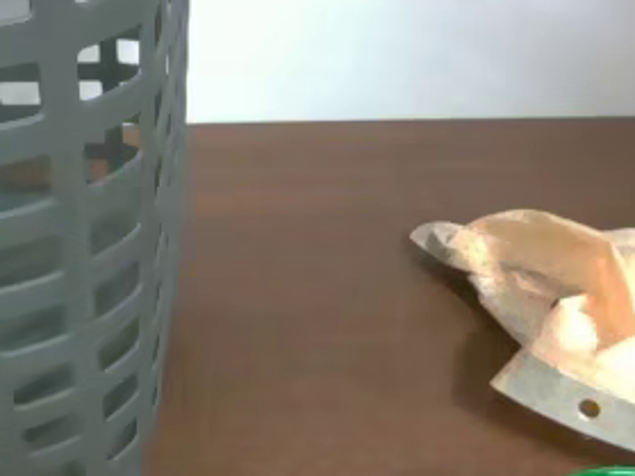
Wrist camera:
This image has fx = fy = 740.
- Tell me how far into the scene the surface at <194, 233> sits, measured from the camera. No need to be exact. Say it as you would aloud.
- forty-six centimetres
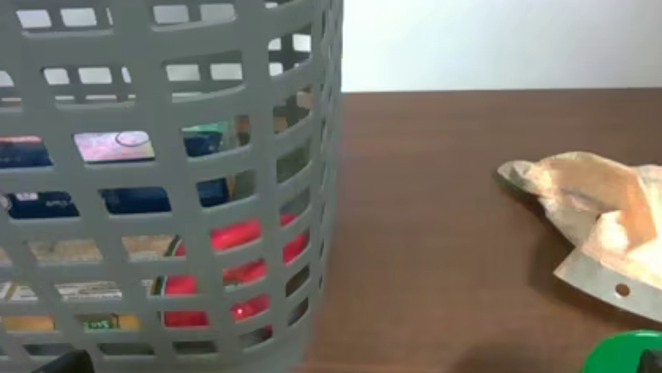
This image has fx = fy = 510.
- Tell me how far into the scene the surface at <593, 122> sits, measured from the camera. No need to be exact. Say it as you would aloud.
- fifty-one centimetres
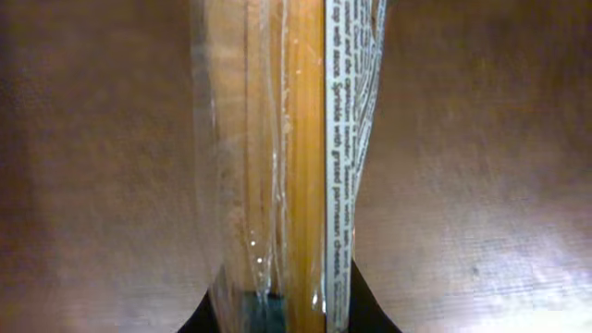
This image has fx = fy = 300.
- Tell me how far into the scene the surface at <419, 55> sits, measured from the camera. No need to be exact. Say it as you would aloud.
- eleven centimetres
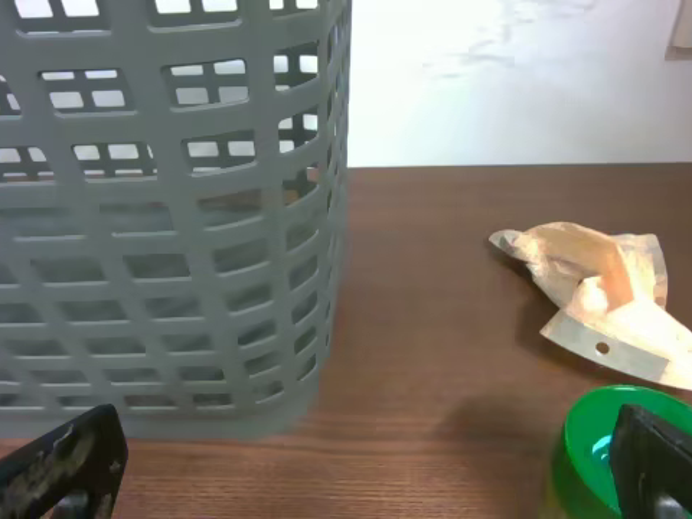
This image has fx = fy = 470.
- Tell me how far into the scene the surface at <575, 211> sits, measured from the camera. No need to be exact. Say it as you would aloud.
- forty-nine centimetres
